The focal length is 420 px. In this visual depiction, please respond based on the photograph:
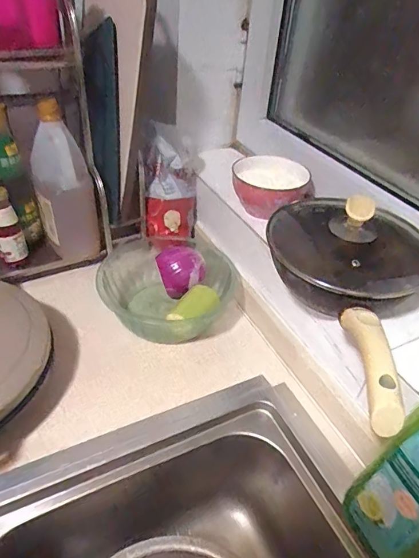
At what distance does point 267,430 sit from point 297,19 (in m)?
0.690

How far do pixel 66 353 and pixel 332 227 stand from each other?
402 millimetres

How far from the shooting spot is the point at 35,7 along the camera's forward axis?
0.560 metres

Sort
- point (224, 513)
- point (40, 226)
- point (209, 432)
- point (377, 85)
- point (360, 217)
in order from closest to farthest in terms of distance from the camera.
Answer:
point (360, 217) < point (209, 432) < point (224, 513) < point (40, 226) < point (377, 85)

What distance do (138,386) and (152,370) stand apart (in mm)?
32

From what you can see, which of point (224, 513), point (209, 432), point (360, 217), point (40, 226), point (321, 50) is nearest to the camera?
point (360, 217)

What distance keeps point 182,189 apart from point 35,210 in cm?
26.5

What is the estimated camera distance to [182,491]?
0.605m

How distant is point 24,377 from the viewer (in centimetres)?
48.6

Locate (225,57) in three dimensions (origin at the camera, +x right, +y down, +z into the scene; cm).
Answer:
(3.0, -42.0, 79.8)

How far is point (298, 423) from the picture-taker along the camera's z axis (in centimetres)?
58.8

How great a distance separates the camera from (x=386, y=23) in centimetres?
81.3

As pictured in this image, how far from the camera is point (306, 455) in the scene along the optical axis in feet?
1.902

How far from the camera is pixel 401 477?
391 mm

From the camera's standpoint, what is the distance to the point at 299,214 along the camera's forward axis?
59.7 centimetres

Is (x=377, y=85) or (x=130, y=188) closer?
(x=130, y=188)

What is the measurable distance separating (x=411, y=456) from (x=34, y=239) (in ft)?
2.060

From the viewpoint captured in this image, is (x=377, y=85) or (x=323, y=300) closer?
(x=323, y=300)

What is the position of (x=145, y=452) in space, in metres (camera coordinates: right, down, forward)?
(-0.079, 0.212, 0.514)

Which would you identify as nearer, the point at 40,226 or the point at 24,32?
the point at 24,32

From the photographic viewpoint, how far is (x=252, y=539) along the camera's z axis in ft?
1.984

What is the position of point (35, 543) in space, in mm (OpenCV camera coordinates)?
(-226, 344, 547)

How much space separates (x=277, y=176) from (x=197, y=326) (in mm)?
305
